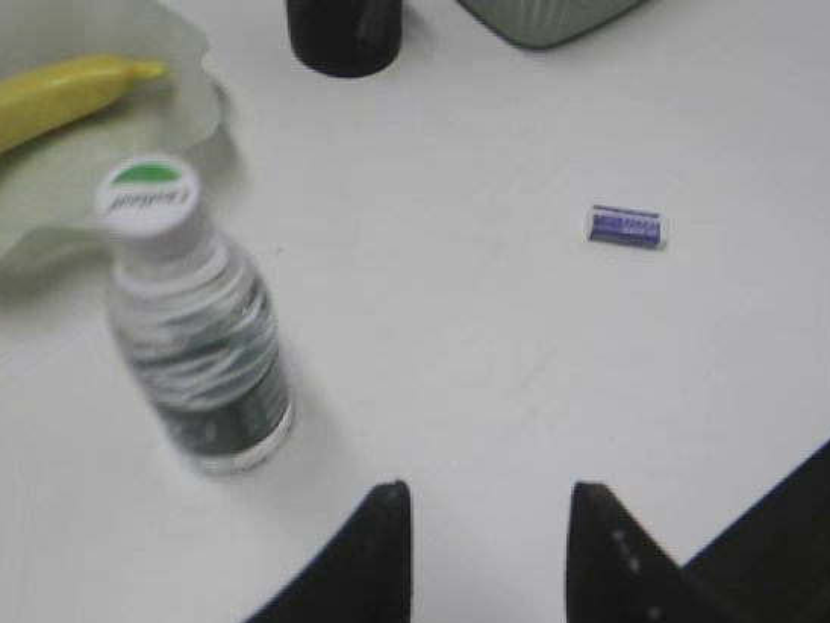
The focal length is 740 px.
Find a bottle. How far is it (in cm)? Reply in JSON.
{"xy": [191, 311], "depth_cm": 24.8}
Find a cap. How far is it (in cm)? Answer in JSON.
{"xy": [150, 212], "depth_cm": 22.9}
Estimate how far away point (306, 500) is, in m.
0.359
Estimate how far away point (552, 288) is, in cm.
43.5
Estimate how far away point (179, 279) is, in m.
0.236
